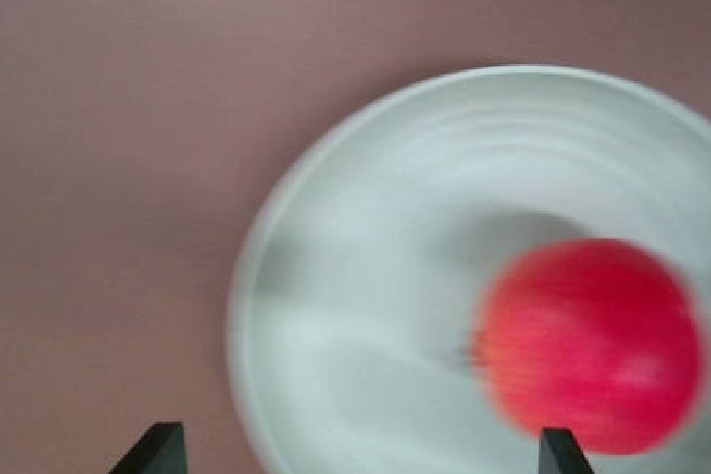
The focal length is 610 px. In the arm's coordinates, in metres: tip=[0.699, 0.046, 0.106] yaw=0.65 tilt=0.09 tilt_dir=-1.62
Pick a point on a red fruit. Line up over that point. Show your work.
Red fruit: at (594, 343)
Where the gripper would land: (392, 317)
Error right in the picture ~ 0.069 m
Error up in the picture ~ 0.013 m (as if seen from straight overhead; perspective puts the point's pixel below the landing spot)
Picture right, in the arm's axes = (cos(yaw), sin(yaw)) = (cos(0.65), sin(0.65)) = (0.796, 0.605)
Picture up, in the arm's axes = (-sin(yaw), cos(yaw)) = (-0.605, 0.796)
Move = error right * picture right + error up * picture up = 0.069 * (0.796, 0.605) + 0.013 * (-0.605, 0.796) = (0.047, 0.052) m
Target = tip + move = (0.699, 0.046) + (0.047, 0.052) = (0.746, 0.098) m
Length of the move = sqrt(0.047**2 + 0.052**2) = 0.070 m
Lined up before moving (within 0.02 m)? 0.070 >= 0.02, so no
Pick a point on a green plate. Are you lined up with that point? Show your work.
Green plate: at (357, 310)
Where the gripper would land: (392, 317)
Error right in the picture ~ -0.015 m
Error up in the picture ~ 0.003 m
Picture right, in the arm's axes = (cos(yaw), sin(yaw)) = (cos(0.65), sin(0.65)) = (0.796, 0.605)
Picture up, in the arm's axes = (-sin(yaw), cos(yaw)) = (-0.605, 0.796)
Move = error right * picture right + error up * picture up = -0.015 * (0.796, 0.605) + 0.003 * (-0.605, 0.796) = (-0.014, -0.007) m
Target = tip + move = (0.699, 0.046) + (-0.014, -0.007) = (0.685, 0.039) m
Length of the move = sqrt((-0.014)**2 + (-0.007)**2) = 0.016 m
Lined up (within 0.02 m)? 0.016 < 0.02, so yes
